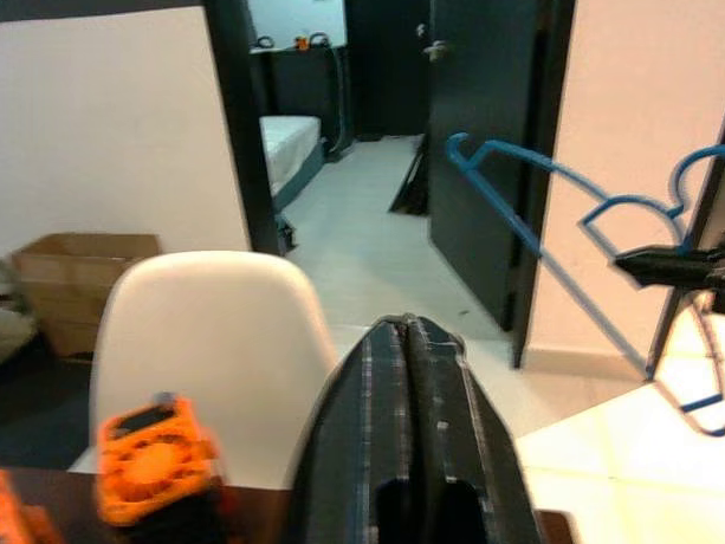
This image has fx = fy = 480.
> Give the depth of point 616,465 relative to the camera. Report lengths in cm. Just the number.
119.8
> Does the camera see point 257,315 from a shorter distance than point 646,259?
No.
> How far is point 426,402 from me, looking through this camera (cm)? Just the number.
7.5
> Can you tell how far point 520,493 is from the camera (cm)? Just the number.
6.5
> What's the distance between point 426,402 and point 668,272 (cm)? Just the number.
37.4
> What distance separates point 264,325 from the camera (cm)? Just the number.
55.6
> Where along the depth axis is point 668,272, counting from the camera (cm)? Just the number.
36.9
